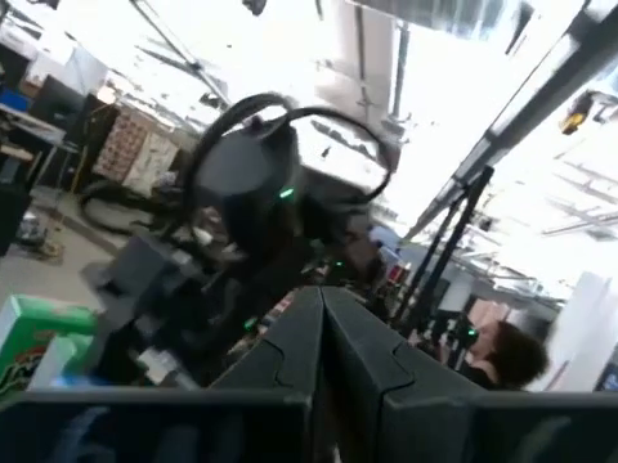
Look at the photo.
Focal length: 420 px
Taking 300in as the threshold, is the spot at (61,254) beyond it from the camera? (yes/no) No.
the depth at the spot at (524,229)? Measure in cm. 483.5cm.
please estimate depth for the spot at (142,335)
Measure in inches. 10.5in.
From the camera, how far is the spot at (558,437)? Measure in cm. 3.7cm.
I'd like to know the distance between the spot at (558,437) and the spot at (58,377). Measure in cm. 34.8cm.
